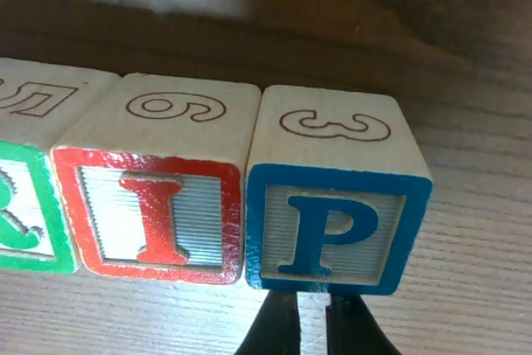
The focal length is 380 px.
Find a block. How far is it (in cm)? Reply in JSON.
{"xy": [340, 178], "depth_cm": 5.7}
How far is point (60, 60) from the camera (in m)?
0.080
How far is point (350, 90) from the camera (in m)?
0.083
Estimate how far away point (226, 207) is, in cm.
6.1
